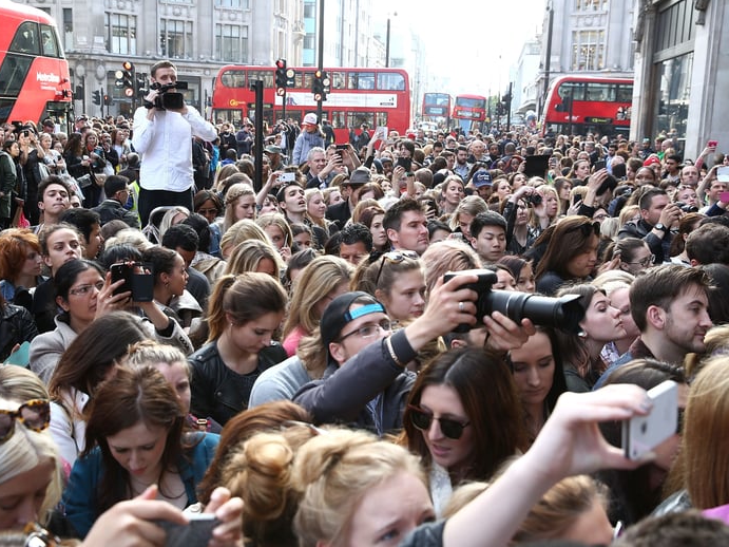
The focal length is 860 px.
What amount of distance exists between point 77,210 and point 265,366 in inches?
139

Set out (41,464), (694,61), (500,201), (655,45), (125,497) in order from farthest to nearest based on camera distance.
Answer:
1. (655,45)
2. (694,61)
3. (500,201)
4. (125,497)
5. (41,464)

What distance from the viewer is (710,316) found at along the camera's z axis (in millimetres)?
4673

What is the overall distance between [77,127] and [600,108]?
24.5 meters

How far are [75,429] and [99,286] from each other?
1452mm

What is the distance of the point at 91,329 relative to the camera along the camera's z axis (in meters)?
4.13

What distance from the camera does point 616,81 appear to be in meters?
38.1

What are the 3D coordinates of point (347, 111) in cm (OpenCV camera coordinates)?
(-75, -721, 3809)

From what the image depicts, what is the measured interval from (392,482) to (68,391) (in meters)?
2.20

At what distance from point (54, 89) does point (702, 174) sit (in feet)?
63.8

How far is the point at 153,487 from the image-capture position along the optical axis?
192cm

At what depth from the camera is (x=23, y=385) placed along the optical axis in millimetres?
3605

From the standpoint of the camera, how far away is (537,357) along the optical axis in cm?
360

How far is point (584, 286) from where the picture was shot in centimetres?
481

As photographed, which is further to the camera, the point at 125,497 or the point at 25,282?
the point at 25,282

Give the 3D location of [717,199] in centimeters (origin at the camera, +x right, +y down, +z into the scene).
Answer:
(381, -80, 928)

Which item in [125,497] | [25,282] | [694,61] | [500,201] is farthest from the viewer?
[694,61]

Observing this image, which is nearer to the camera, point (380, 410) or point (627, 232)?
point (380, 410)

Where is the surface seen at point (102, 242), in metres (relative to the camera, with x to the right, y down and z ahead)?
(-2.38, -0.28, 7.75)

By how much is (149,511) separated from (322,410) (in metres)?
1.49

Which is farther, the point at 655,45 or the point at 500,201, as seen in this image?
the point at 655,45

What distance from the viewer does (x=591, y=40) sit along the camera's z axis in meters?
66.8

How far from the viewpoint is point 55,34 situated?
2582cm
